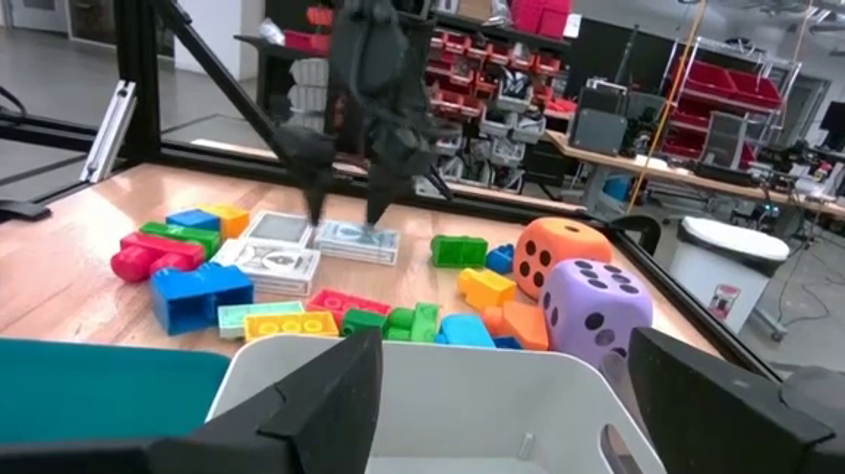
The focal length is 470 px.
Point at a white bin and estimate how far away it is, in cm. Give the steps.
Pixel: (730, 258)
Edge pixels: (677, 233), (763, 289)
Span in pixels = √((763 - 677)² + (289 - 233)²) = 103 px
Physical span ≈ 43.6 cm
Depth = focal length × physical span / span in pixels = 470 × 43.6 / 103 = 199.0 cm
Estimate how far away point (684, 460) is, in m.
0.084
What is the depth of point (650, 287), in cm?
62.9
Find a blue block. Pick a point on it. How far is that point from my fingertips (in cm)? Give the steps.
Where the fingertips would meet: pixel (509, 346), depth ≈ 10.9 cm
Blue block: pixel (189, 293), depth ≈ 34.9 cm
Forward = object depth - fingertip depth = 34.9 - 10.9 = 24.0 cm
Right of the fingertips ≈ -21.4 cm
Down from the fingertips ≈ 0.2 cm
Total distance = √(forward² + right² + down²) = √(24.0² + (-21.4)² + 0.2²) = 32.2 cm
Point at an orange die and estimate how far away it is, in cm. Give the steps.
Pixel: (557, 239)
Edge pixels: (515, 269), (593, 230)
Span in pixels = √((593 - 515)² + (269 - 230)²) = 87 px
Physical span ≈ 9.7 cm
Depth = focal length × physical span / span in pixels = 470 × 9.7 / 87 = 52.4 cm
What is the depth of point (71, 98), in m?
3.320
